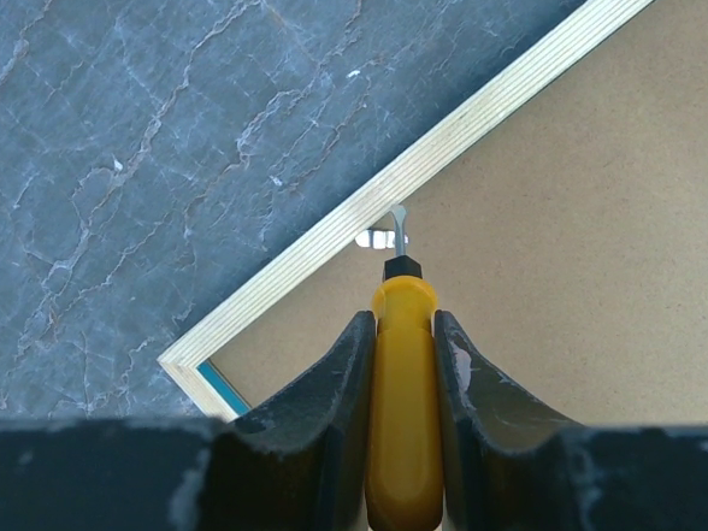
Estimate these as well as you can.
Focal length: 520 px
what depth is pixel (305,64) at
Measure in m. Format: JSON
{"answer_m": 0.226}
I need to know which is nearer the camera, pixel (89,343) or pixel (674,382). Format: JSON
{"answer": "pixel (674,382)"}
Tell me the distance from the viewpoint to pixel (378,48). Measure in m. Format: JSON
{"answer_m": 0.217}
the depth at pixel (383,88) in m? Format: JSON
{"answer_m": 0.221}
